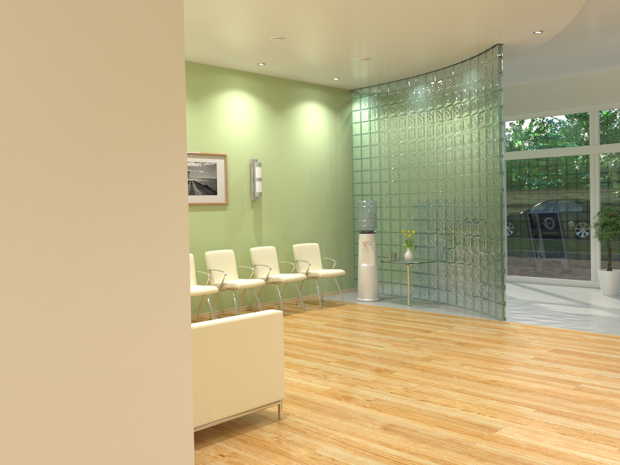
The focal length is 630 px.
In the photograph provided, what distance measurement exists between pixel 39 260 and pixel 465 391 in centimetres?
341

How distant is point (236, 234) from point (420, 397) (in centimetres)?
453

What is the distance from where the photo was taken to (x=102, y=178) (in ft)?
9.33

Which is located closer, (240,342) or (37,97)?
(37,97)

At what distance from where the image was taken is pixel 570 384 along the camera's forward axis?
4979 mm

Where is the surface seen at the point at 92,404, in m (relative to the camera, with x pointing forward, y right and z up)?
(2.83, -0.98, -0.77)

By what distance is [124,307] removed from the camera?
9.62 feet

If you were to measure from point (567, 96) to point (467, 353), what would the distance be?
20.4 ft

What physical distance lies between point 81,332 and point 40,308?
0.22 meters

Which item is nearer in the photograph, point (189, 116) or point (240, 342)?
point (240, 342)

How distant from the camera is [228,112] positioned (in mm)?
8537

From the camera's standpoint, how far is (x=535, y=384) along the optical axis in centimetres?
500

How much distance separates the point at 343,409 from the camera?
4478mm

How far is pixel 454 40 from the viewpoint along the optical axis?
7319 millimetres

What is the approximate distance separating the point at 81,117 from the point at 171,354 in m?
1.22

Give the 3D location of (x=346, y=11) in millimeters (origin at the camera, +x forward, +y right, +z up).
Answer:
(6120, 355, 2173)

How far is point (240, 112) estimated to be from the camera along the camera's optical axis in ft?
28.5

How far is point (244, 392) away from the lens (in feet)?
13.2

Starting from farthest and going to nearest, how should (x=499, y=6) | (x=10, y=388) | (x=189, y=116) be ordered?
(x=189, y=116) > (x=499, y=6) > (x=10, y=388)

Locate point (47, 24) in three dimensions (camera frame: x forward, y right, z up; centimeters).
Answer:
(264, -112, 89)

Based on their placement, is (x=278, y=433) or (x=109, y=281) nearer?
(x=109, y=281)

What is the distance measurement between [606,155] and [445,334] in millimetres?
5196

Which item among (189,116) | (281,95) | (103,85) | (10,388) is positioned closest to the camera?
(10,388)
